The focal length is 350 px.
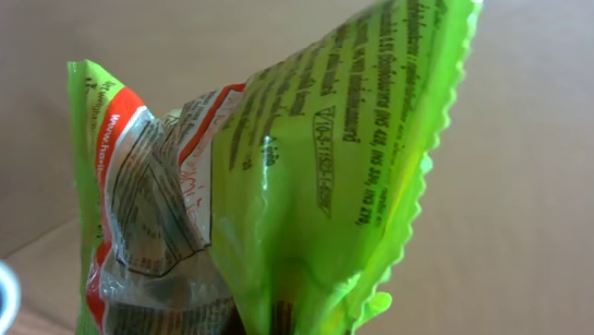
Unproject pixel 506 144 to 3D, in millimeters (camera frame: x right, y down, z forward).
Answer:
(158, -17, 274)

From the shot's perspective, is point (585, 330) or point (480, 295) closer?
point (480, 295)

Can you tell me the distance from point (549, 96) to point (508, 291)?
0.724ft

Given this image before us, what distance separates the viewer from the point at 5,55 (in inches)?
6.87

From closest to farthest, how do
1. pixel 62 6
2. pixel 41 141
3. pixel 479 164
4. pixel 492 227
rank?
1. pixel 62 6
2. pixel 41 141
3. pixel 479 164
4. pixel 492 227

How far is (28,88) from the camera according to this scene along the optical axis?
0.608 feet

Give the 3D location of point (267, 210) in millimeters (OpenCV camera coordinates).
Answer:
(-6, 9, 77)

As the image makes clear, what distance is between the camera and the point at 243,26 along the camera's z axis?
185 mm

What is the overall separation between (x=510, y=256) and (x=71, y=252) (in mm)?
387

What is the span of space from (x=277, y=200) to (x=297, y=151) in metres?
0.012

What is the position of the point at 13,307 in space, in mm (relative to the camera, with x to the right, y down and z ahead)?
(-151, 74, 178)

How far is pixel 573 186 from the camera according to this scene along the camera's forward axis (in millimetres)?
312

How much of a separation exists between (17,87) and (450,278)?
0.371m

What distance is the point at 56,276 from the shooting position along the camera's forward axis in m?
0.266

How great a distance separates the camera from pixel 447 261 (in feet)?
1.078

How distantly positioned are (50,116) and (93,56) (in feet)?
0.154

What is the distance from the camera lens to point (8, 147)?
0.662 feet

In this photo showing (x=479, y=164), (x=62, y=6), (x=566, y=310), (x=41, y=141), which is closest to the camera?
(x=62, y=6)

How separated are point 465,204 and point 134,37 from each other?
269 mm

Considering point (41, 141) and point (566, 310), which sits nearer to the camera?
point (41, 141)

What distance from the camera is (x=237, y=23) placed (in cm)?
18.4

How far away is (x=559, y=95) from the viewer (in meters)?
0.263
